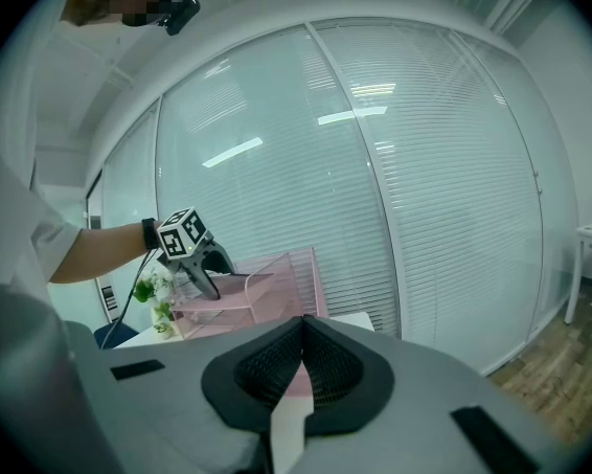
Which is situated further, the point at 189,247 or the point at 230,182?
the point at 230,182

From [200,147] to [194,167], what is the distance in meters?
0.108

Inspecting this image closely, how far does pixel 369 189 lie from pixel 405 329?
569mm

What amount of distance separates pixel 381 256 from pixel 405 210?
19.0 cm

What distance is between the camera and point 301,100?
53.6cm

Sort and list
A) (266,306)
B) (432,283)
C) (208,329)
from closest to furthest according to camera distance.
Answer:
1. (266,306)
2. (208,329)
3. (432,283)

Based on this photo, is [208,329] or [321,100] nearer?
[208,329]

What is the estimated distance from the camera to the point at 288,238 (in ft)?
1.929

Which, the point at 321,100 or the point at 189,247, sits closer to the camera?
the point at 189,247

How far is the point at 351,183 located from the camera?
0.527 meters

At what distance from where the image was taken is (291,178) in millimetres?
568

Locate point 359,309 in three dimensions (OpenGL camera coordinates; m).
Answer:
(0.243, -0.283, -0.557)

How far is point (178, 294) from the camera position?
0.719 metres

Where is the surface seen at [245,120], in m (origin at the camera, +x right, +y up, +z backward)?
(-0.231, 0.511, -0.590)

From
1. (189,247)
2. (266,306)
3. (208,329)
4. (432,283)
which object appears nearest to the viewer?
(189,247)

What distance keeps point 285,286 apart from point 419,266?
49.6 cm

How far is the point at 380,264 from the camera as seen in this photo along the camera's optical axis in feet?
1.743

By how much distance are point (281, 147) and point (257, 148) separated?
0.103 m

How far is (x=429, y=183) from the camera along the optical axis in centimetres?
46.1

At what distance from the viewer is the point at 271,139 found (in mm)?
573

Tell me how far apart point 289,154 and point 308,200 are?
197 millimetres

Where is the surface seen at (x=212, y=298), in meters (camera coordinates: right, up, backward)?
(-0.177, -0.131, -0.305)

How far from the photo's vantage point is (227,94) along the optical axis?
604mm
